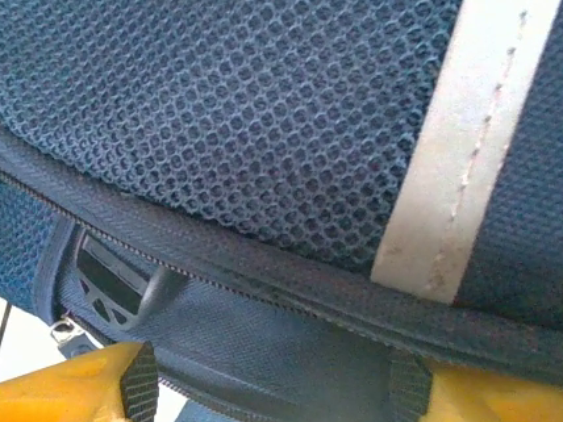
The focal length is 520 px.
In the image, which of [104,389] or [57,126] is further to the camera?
[57,126]

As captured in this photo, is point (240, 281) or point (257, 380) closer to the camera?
point (240, 281)

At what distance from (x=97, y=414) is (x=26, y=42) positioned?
0.070 m

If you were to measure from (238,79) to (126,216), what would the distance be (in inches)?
1.18

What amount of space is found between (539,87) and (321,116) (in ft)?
0.104

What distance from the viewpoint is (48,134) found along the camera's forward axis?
3.70 inches

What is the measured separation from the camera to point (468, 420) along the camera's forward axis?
0.214 ft

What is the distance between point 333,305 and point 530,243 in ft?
0.101

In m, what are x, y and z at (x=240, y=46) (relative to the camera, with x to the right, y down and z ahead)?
(-0.007, -0.027, 0.083)

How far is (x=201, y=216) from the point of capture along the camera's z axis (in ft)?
0.291

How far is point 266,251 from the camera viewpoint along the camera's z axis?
83 millimetres

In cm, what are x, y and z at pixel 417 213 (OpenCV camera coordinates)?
(2.1, 0.0, 8.0)

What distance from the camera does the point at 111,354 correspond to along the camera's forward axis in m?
0.084

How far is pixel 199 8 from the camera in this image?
3.38 inches

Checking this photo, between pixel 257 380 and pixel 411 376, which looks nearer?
pixel 411 376

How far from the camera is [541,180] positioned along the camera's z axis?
7.7 cm

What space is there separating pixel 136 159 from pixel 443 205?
52 mm

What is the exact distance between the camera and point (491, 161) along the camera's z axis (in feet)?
0.252

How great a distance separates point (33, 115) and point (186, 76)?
0.032m

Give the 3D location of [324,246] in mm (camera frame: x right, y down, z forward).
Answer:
(7, 6, 83)

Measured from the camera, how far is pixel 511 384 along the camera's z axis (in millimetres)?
74
